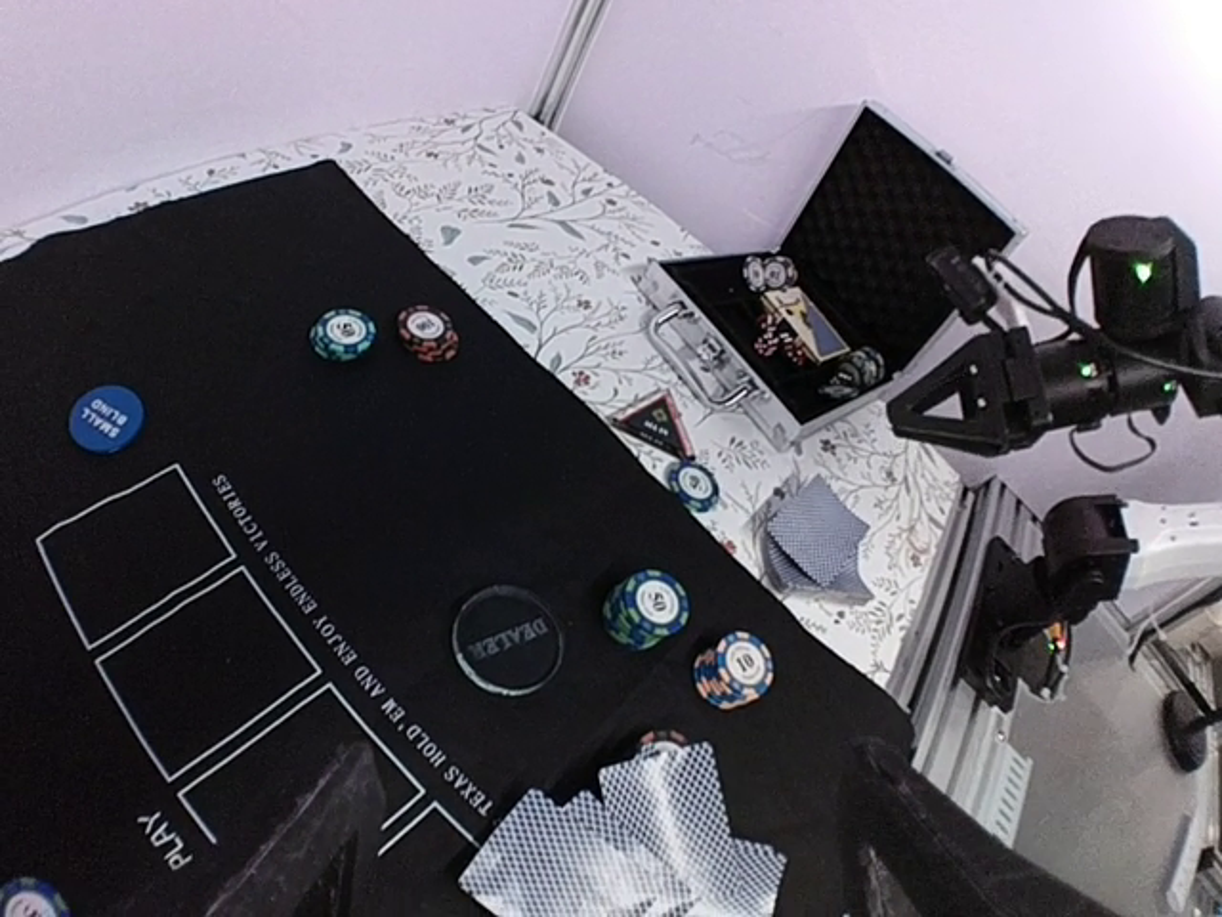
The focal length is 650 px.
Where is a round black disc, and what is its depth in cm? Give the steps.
Location: (506, 635)
Edges: (476, 596), (537, 688)
Apparent size = √((537 - 476)² + (688 - 596)²) = 110 px
True size ≈ 5.9 cm
Distance from the camera = focal length · true size / apparent size = 650 · 5.9 / 110 = 34.9 cm
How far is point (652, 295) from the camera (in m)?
0.58
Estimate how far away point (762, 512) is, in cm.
47.6
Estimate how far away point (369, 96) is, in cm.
57.2
